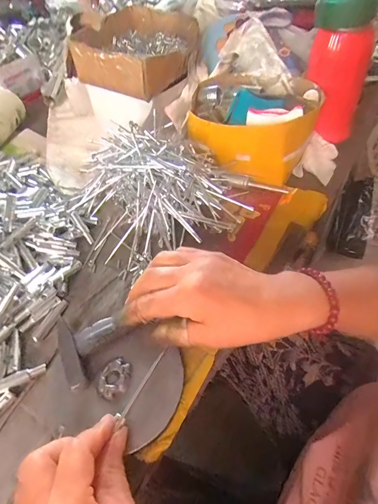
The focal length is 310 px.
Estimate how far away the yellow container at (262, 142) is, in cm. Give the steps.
Edge pixels: (184, 124), (315, 124)
True size ≈ 19.5 cm
Size in the image = 315 − 184 = 131 px
Depth = focal length × true size / size in the image = 310 × 19.5 / 131 = 46.1 cm
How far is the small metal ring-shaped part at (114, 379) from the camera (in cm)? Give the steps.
Edge pixels: (128, 362), (101, 397)
True size ≈ 4.2 cm
Size in the image = √((128 − 101)² + (397 − 362)²) = 44 px
Depth = focal length × true size / size in the image = 310 × 4.2 / 44 = 29.6 cm
